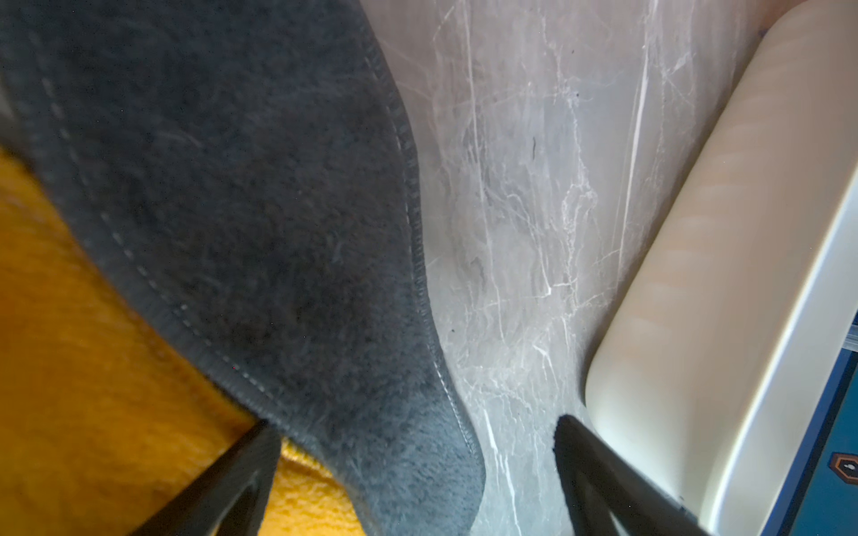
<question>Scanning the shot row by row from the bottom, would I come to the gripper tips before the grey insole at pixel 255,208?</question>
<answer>yes</answer>
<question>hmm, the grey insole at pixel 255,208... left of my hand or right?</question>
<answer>left</answer>
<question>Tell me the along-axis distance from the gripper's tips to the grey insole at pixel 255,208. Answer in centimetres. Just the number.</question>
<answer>1.5</answer>
